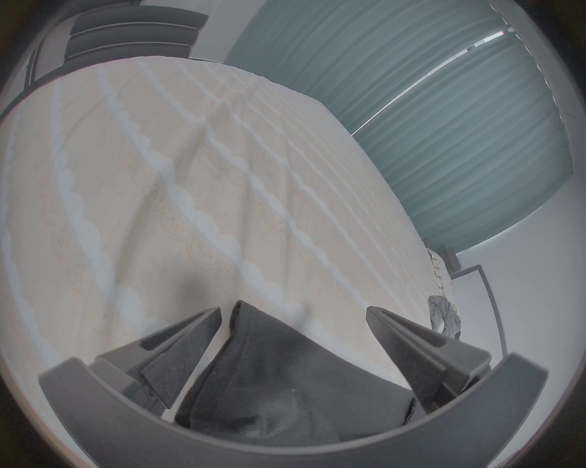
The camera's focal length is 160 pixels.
Q: So how far away from us is the spot at pixel (x=377, y=257) in this picture? Roughly is fine.
A: I'd estimate 295mm.
Q: The spot at pixel (x=376, y=162) closer than the spot at pixel (x=183, y=204)? Reply YES or NO.
A: NO
Q: what is distance of the spot at pixel (x=312, y=236) to the camera
Roughly is fine.
A: 193mm.
Q: Give the depth of the spot at pixel (x=217, y=248) relative to the camera. Roughly is fine.
A: I'd estimate 114mm.
